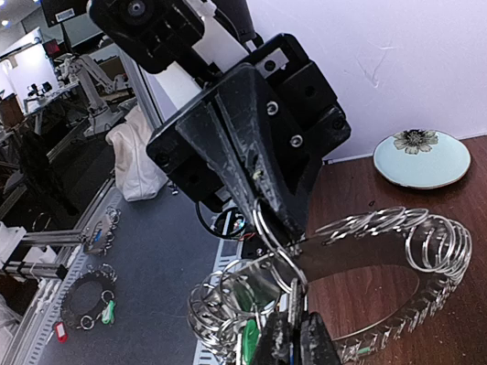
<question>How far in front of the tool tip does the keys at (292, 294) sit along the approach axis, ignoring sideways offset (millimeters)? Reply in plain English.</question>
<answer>The axial distance from the jaws to the keys at (292, 294) is 5 mm.</answer>
